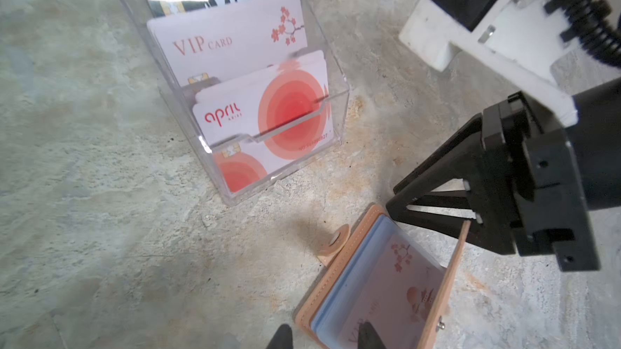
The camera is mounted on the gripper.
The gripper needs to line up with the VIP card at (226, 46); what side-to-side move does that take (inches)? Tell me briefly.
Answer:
2 inches left or so.
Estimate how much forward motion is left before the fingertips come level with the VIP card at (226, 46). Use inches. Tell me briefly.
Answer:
4 inches more.
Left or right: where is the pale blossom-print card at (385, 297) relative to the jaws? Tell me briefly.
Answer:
My answer: right.
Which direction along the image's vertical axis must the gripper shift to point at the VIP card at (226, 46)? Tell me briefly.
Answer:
Up, in the camera frame.
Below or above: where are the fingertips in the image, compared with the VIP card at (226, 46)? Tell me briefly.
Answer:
The fingertips appear below the VIP card at (226, 46) in the image.
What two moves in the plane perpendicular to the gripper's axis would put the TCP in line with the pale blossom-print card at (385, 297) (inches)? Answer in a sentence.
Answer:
It's 2 inches right and 2 inches down.
